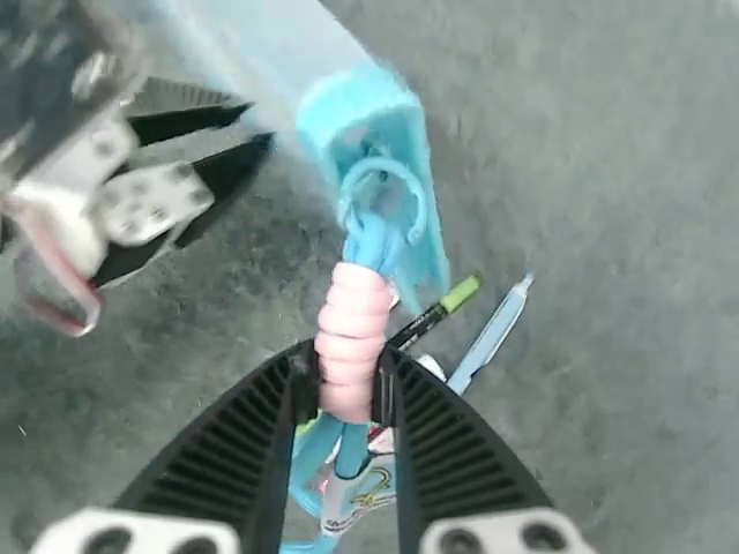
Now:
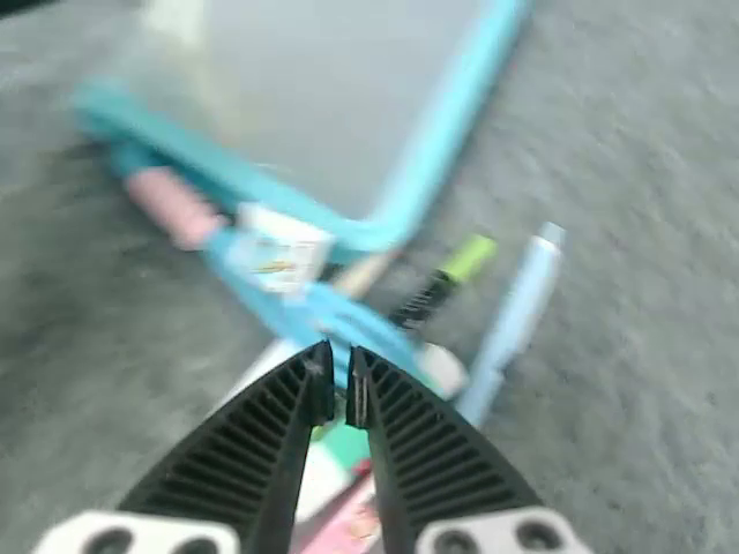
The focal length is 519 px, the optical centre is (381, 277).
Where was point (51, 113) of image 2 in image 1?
hidden
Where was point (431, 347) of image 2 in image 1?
[423, 356]
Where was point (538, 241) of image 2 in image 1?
[517, 284]
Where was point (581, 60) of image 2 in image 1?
[572, 141]
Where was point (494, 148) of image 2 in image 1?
[493, 210]
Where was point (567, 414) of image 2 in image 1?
[520, 412]
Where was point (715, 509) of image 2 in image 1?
[622, 491]
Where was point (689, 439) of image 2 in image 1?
[611, 439]
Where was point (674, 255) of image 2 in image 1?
[623, 302]
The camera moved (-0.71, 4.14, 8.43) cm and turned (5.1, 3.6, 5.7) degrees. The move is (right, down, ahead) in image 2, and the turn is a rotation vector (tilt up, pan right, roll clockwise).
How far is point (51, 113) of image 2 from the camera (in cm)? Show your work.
Match in image 1: hidden, so can't triangulate
Depth ≈ 20.1 cm
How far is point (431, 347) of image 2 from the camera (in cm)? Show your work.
Match in image 1: (423, 356)
Lens distortion: small
With the camera's turn undone = (423, 356) rotated by (-5.1, -3.6, -5.7) degrees = (401, 401)
Shift in y = 401 - 347 = 54 px
Pixels from centre = 401 - 277 = 124 px
Depth = (focal length × move down - pixels from centre × move ahead) / shift = (519 × 4.14 - 124 × 8.43) / 54 = (2148.66 - 1045.32) / 54 = 1103.34 / 54 = 20.4 cm
